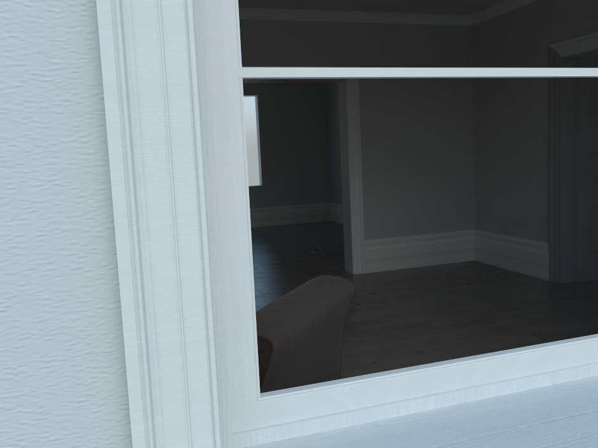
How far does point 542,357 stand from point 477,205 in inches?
212

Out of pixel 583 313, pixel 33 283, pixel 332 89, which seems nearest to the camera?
pixel 33 283

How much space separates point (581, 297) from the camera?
4.74 meters

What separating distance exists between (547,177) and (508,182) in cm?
56

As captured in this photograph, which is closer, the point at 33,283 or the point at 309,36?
the point at 33,283

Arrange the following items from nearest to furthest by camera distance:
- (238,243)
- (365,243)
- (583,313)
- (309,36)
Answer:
(238,243) < (583,313) < (309,36) < (365,243)

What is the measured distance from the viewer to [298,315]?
73.4 inches

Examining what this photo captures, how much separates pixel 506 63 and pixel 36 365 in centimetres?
582

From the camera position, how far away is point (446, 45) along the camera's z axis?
20.1 feet

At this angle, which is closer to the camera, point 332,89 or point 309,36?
point 309,36

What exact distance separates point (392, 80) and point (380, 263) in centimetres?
197

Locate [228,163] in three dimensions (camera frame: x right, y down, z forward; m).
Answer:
(-0.13, -0.11, 0.99)

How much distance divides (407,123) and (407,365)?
10.9 ft

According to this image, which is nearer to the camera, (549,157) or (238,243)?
(238,243)

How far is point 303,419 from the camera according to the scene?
1080mm

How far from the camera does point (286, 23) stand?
5554 millimetres

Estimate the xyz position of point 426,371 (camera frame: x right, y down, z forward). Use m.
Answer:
(0.26, 0.30, 1.15)

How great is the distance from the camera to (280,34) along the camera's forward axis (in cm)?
555

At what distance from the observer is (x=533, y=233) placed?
5.55 metres

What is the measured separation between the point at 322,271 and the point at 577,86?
123 inches

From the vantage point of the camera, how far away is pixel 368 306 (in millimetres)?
4761

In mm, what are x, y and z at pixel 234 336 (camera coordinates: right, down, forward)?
(-116, 204, 1021)

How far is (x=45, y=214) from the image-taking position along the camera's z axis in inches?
30.6
